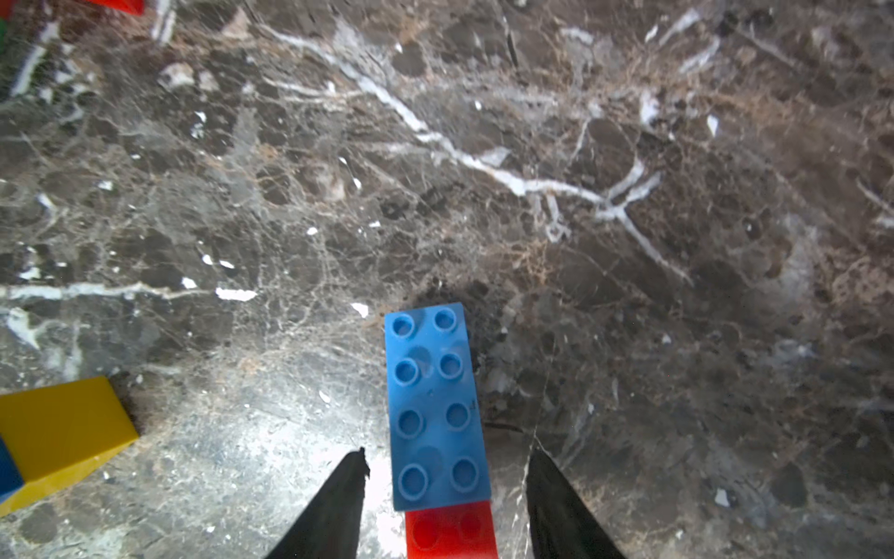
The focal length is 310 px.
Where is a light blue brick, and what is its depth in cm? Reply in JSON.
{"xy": [439, 459], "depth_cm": 10.2}
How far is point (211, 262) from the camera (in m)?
0.145
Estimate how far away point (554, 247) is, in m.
0.144
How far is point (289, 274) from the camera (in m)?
0.145
